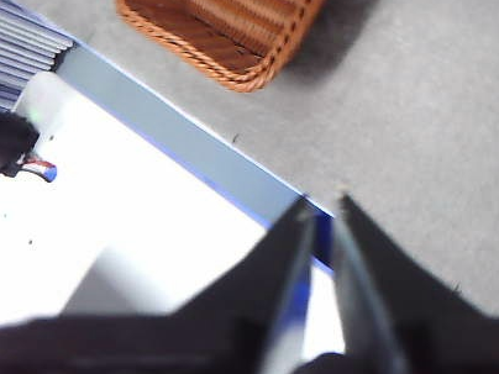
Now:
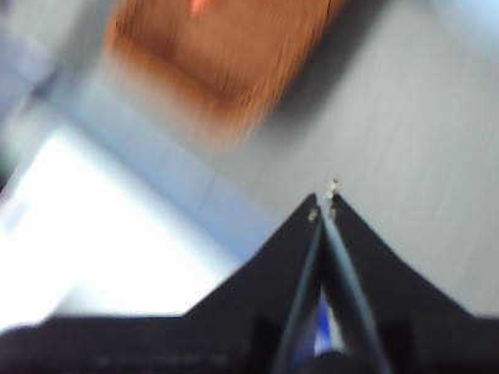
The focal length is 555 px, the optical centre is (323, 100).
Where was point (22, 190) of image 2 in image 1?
[54, 159]
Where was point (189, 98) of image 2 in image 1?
[206, 55]
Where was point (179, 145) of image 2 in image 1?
[202, 103]
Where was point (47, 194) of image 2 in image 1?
[78, 160]
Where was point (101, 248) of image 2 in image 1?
[135, 210]
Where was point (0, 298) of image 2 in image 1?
[44, 262]
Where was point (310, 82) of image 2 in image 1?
[330, 30]
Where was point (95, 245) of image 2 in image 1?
[129, 206]
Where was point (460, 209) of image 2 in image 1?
[493, 151]
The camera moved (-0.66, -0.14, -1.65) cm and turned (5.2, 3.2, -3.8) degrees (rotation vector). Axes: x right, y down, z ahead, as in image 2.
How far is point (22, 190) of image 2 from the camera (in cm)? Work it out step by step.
Same point in image 1: (54, 159)
Lens distortion: small
Corrected for the turn = (54, 159) rotated by (-5.2, -3.2, 3.8) degrees = (6, 193)
Parallax in x = 6 − 22 = -16 px
Pixels from centre = 6 − 323 = -317 px
Depth = (focal length × move right − pixels from centre × move ahead) / parallax = (555 × (-0.66) − (-317) × (-1.65)) / (-16) = (-366.3 − 523.05) / (-16) = -889.35 / (-16) = 55.6 cm
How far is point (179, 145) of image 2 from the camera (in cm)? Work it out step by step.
Same point in image 1: (202, 103)
Lens distortion: small
Corrected for the turn = (202, 103) rotated by (-5.2, -3.2, 3.8) degrees = (167, 145)
Parallax in x = 167 − 179 = -12 px
Pixels from centre = 167 − 323 = -156 px
Depth = (focal length × move right − pixels from centre × move ahead) / parallax = (555 × (-0.66) − (-156) × (-1.65)) / (-12) = (-366.3 − 257.4) / (-12) = -623.7 / (-12) = 52.0 cm
